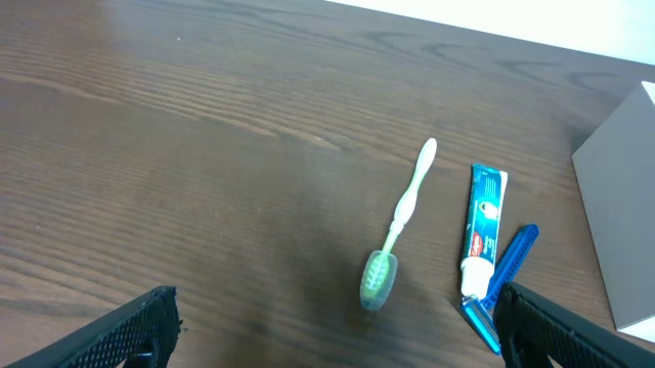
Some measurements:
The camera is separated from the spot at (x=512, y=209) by 11.4 inches.
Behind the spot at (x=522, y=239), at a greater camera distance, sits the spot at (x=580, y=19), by 9.4 inches.
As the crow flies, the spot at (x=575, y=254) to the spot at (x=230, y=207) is 11.0 inches.
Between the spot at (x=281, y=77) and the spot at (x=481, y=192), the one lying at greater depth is the spot at (x=281, y=77).
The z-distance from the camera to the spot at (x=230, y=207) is 10.2 inches.
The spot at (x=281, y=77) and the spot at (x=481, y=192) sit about 9.7 inches from each other.
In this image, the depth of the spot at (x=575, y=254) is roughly 10.5 inches.
